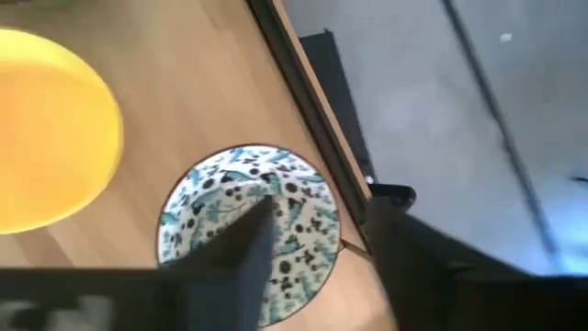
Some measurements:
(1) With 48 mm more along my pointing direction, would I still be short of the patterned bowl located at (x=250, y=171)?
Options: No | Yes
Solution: Yes
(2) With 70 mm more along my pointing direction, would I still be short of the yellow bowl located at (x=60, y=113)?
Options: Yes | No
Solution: Yes
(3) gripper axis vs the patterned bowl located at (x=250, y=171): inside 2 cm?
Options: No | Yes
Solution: No
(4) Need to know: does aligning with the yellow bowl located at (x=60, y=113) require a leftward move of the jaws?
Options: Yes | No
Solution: Yes
